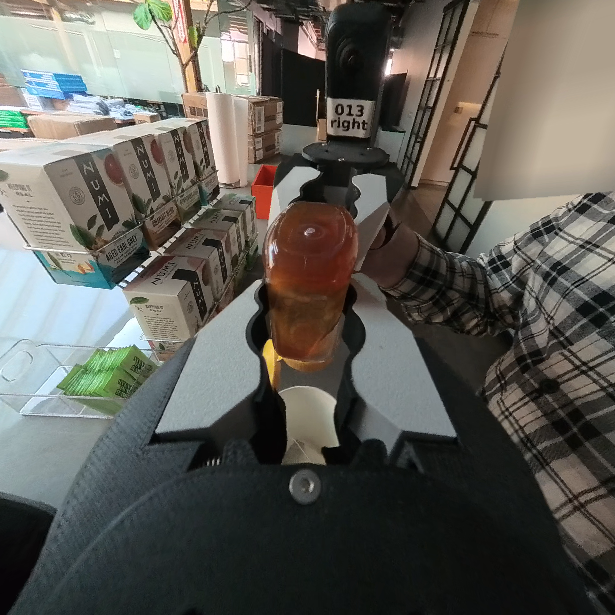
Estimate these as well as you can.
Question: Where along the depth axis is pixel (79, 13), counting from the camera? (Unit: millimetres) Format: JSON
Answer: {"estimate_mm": 4135}

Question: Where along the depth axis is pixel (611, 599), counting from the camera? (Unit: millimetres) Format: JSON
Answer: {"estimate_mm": 165}

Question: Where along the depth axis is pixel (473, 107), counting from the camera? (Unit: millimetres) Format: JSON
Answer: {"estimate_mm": 3821}

